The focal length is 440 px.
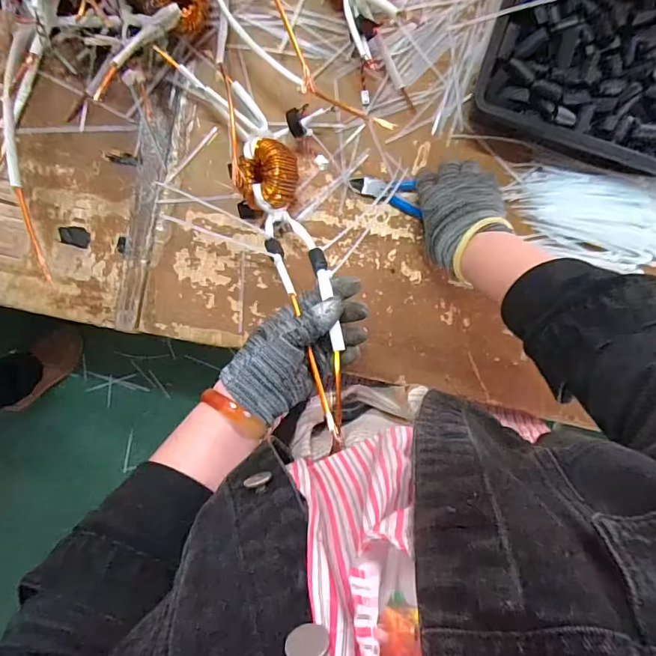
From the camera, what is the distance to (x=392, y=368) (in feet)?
1.80

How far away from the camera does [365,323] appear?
0.54 meters

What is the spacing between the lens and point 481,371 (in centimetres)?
55.2

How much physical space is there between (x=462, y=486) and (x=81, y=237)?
50.2 cm

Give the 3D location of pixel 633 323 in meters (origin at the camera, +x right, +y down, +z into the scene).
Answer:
(0.197, -0.003, 0.284)

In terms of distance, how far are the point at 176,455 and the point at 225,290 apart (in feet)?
0.80

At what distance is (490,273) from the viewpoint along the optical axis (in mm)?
425

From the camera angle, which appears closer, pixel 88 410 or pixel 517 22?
pixel 517 22

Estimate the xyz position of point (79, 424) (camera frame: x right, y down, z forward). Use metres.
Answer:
(-0.767, 0.299, 1.356)

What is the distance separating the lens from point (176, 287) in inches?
20.85

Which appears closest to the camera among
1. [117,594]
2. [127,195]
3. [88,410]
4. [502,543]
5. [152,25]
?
[502,543]

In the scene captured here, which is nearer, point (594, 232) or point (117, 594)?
point (117, 594)

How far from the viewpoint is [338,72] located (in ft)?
1.67

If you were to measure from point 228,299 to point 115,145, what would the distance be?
0.712 ft

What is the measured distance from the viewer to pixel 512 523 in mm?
179

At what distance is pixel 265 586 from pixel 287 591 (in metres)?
0.01

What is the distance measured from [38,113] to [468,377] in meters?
0.60

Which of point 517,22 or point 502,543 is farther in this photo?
point 517,22

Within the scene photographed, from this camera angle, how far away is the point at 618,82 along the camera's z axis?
46.0cm

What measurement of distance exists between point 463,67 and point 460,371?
1.176 ft

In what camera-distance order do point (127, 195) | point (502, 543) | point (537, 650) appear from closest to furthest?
point (537, 650)
point (502, 543)
point (127, 195)

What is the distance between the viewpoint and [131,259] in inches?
20.49

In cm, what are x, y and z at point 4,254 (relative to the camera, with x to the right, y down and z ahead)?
(-38.1, -8.7, 52.0)
